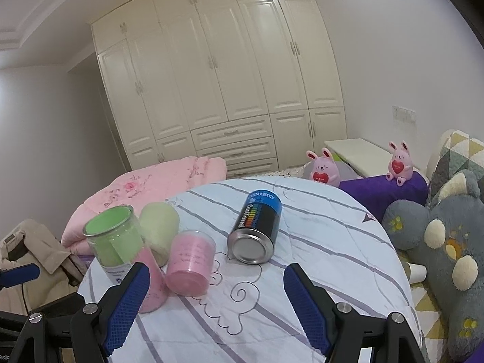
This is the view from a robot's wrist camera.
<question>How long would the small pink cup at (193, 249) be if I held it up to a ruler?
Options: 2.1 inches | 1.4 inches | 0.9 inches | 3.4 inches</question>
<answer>3.4 inches</answer>
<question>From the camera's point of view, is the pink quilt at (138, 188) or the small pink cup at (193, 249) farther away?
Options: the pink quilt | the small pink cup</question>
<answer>the pink quilt</answer>
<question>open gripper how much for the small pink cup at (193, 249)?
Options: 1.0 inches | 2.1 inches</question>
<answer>2.1 inches</answer>
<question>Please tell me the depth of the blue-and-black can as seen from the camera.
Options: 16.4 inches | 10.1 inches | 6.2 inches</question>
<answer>10.1 inches</answer>
